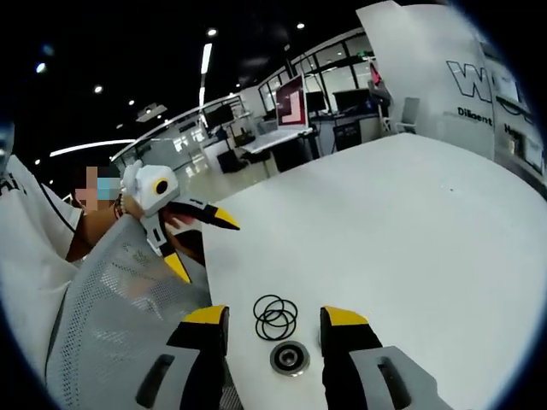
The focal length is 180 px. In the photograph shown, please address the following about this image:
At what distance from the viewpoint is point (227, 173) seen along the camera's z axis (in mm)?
3814

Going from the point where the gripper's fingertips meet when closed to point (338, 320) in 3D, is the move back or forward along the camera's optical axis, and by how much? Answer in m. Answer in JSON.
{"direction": "back", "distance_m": 0.040}

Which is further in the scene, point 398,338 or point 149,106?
point 149,106

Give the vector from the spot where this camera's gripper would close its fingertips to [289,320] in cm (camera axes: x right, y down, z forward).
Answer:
(1.4, 6.7, 7.8)

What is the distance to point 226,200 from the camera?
0.574 meters

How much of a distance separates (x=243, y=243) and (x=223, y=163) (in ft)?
12.272

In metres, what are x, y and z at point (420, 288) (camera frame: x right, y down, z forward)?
(0.194, 0.092, 0.170)

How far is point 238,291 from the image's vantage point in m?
0.263

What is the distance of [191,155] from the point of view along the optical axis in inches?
190.46

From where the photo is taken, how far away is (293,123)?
0.725 metres

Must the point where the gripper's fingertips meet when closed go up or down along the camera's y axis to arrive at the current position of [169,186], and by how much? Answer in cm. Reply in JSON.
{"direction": "up", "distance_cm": 11.3}

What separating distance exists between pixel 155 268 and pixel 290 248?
0.761 feet

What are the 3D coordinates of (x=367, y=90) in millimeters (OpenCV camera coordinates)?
(1547, -2177, 2160)

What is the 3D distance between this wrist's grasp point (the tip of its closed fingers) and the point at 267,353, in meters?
0.108

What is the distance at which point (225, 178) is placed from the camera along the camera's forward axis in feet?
11.652

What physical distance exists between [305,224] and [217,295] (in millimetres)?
214

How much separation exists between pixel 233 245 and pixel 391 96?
2530 mm

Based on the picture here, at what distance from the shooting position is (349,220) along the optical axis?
0.328 m

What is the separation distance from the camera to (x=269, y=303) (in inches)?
9.17

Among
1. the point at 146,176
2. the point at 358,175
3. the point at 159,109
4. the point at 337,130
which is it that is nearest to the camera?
the point at 146,176

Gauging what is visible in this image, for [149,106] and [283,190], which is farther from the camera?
[149,106]

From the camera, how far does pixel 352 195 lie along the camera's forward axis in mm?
396

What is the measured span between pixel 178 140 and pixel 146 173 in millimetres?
5591

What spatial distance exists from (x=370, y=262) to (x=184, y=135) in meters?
5.770

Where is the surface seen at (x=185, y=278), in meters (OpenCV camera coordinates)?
(-0.122, 0.081, 0.218)

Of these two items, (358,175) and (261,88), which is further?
(261,88)

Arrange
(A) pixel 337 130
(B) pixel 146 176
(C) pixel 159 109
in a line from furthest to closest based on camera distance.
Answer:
1. (C) pixel 159 109
2. (A) pixel 337 130
3. (B) pixel 146 176
